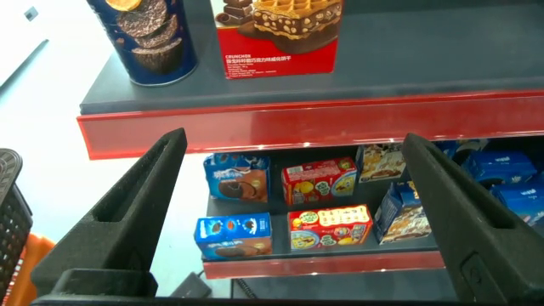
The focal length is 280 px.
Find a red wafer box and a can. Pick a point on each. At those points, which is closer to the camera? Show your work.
Red wafer box: at (318, 181), depth ≈ 57.5 cm
Can: at (144, 24), depth ≈ 21.2 cm
Comparison: 21.2 < 57.5
Closer: can
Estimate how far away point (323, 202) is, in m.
0.62
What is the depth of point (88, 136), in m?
0.24
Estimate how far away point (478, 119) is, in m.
0.24
